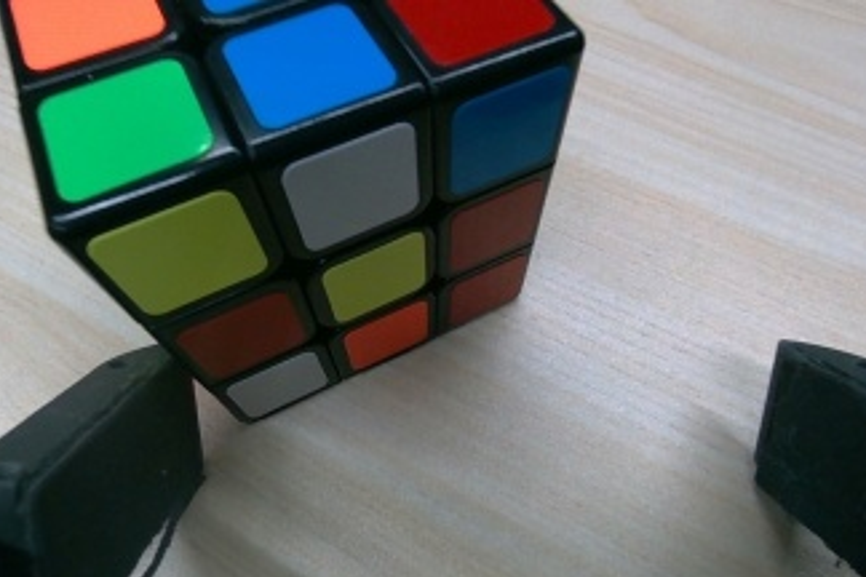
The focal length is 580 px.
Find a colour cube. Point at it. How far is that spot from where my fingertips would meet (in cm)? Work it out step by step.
Where the fingertips would meet: pixel (469, 354), depth ~ 11.2 cm
Colour cube: pixel (298, 148), depth ~ 5.1 cm
Forward = object depth - fingertip depth = 5.1 - 11.2 = -6.1 cm
Right of the fingertips ~ -2.0 cm
Down from the fingertips ~ -2.2 cm
Straight-line distance = sqrt(forward**2 + right**2 + down**2) = sqrt((-6.1)**2 + (-2.0)**2 + (-2.2)**2) = 6.8 cm
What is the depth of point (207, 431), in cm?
10.2
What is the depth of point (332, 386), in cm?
10.5
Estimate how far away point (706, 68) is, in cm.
14.2
